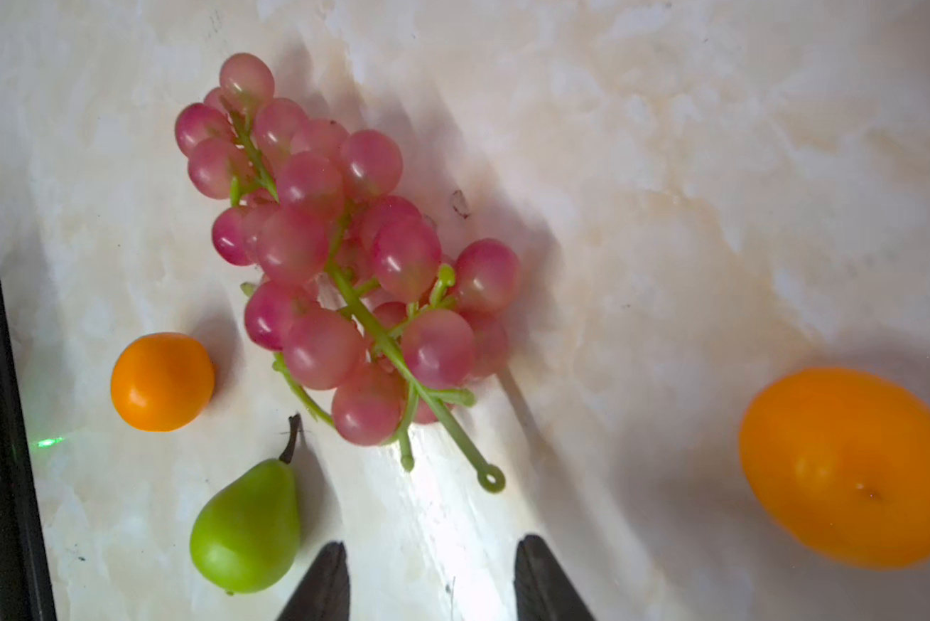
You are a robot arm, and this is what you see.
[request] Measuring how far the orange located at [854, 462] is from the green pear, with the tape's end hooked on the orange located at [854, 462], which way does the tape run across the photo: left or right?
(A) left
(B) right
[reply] A
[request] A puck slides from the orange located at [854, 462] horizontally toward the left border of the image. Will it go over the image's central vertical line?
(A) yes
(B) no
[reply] A
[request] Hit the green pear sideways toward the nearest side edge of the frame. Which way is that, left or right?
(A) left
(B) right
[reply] A
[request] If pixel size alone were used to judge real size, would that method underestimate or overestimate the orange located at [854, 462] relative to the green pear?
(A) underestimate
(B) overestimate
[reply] B
